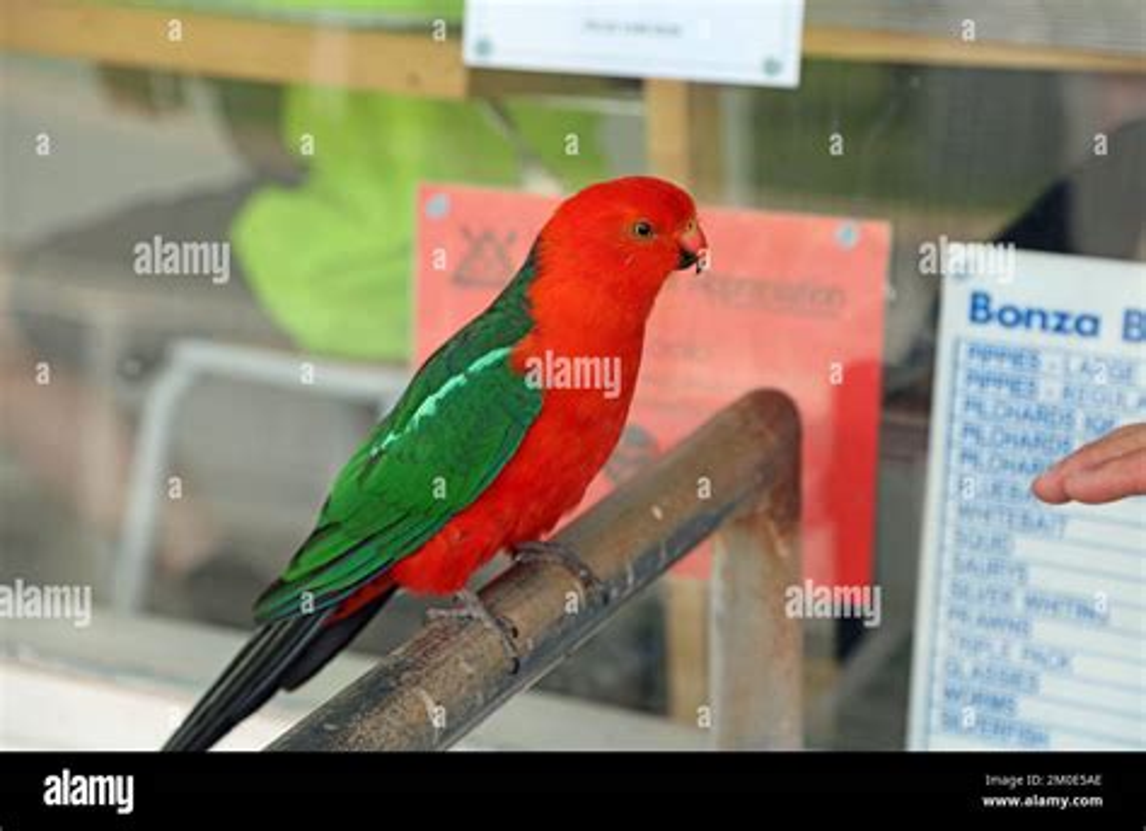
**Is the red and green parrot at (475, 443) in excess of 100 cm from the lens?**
yes

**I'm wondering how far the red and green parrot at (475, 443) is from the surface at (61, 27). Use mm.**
669 mm

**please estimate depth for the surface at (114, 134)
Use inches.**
93.3 in

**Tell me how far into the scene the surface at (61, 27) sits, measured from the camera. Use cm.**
227.5 cm

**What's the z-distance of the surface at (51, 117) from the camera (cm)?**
237.2 cm

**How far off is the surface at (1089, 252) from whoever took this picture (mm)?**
2038 mm

